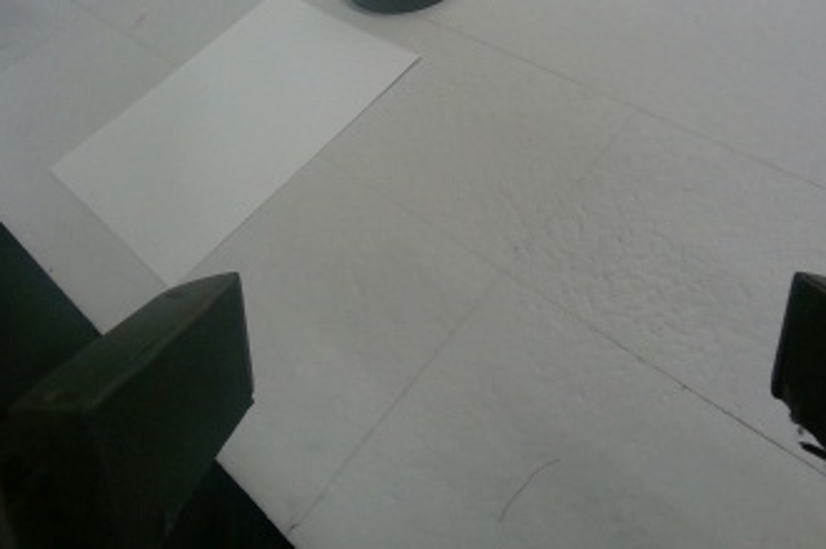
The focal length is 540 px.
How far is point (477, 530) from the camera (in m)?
0.154
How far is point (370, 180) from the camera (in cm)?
22.1
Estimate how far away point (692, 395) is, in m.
0.163
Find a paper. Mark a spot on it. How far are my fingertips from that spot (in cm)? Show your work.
Where the fingertips would meet: at (503, 290), depth ~ 11.2 cm
Paper: at (180, 165), depth ~ 24.1 cm
Ahead = object depth - fingertip depth = 24.1 - 11.2 = 12.9 cm
Right of the fingertips ~ -13.4 cm
Down from the fingertips ~ -4.8 cm
Total distance = sqrt(ahead**2 + right**2 + down**2) = sqrt(12.9**2 + (-13.4)**2 + (-4.8)**2) = 19.2 cm
